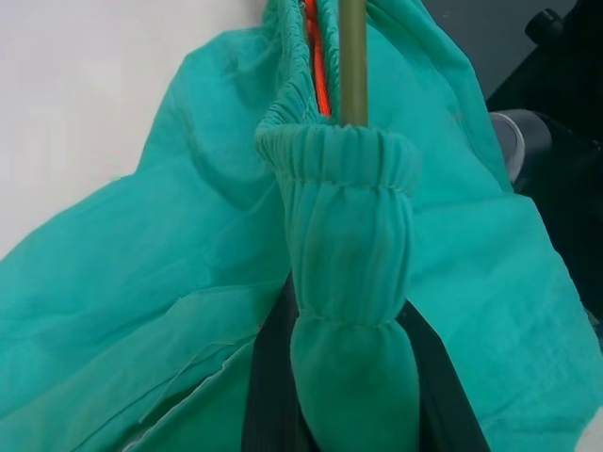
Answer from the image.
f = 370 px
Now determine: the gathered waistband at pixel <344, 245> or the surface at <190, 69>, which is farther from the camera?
The surface at <190, 69> sits farther back.
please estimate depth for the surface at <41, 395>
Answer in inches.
It's 4.7 in away.
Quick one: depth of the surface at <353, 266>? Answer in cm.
5.6 cm or so.
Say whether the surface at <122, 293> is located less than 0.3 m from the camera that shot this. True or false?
True
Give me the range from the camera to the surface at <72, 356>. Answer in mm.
126 mm.
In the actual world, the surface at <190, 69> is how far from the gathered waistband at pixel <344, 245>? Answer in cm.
Somewhere around 18.4 cm.
